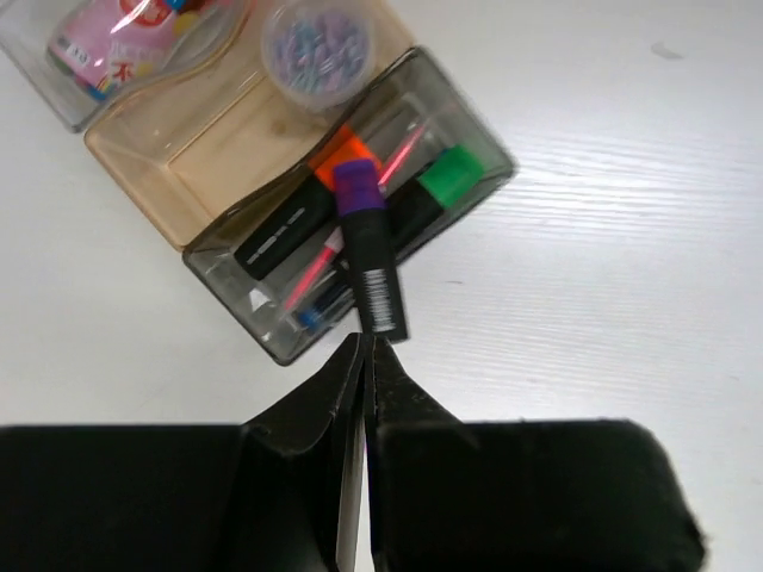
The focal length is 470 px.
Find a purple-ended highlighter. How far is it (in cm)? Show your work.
Location: (361, 207)
Edge pixels: (346, 256), (393, 248)
Size in the image = √((393 - 346)² + (256 - 248)²) = 48 px
Physical size ≈ 2.6 cm
Depth = focal length · physical size / size in the image = 470 · 2.6 / 48 = 25.5 cm
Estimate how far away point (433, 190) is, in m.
0.27
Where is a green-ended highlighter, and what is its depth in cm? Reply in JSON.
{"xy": [433, 191], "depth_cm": 27.2}
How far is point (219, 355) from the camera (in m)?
0.31
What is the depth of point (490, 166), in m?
0.26
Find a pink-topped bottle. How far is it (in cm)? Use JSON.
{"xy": [112, 42], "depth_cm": 24.8}
